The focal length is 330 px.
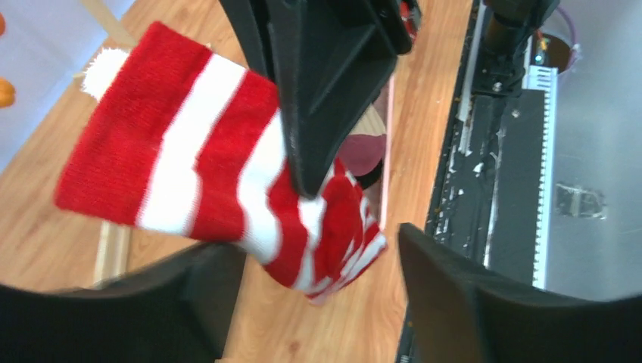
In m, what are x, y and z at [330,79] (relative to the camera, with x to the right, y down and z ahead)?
(0.002, -0.044, 0.136)

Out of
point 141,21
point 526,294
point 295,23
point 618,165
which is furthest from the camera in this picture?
point 141,21

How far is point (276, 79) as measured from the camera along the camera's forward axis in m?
0.128

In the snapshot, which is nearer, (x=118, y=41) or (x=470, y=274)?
(x=470, y=274)

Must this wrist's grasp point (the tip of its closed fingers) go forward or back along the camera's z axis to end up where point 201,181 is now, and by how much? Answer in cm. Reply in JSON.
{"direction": "back", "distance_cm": 3.9}

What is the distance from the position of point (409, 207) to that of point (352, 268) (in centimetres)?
28.2

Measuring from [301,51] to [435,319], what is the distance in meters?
0.101

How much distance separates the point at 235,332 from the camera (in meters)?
0.403

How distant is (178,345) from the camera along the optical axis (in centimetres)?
7.4

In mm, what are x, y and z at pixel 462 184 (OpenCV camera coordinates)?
(185, -1, 443)

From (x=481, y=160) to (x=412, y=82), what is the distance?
0.169 meters

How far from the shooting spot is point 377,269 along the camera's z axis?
1.351 ft

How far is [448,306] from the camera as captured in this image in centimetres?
8.5

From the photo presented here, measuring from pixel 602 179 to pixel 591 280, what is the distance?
136 millimetres

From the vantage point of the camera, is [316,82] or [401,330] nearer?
[316,82]

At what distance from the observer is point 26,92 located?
578 mm

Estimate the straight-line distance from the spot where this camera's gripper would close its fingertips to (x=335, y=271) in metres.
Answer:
0.024

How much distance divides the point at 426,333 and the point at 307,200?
0.227 feet

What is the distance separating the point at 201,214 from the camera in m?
0.106

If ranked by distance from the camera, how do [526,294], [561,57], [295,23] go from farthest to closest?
1. [561,57]
2. [295,23]
3. [526,294]

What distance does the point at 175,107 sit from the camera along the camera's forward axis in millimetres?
109

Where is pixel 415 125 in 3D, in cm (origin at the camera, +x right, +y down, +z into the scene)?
(13.3, -9.0, 49.1)

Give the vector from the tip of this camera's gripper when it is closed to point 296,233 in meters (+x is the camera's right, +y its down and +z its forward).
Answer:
(-0.012, 0.001, -0.015)

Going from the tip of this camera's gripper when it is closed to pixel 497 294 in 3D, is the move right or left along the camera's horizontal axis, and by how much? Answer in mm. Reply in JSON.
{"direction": "right", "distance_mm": 36}

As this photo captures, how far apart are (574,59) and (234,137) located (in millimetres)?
592

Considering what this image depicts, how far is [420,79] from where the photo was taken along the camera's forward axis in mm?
526

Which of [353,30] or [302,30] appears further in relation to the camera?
[353,30]
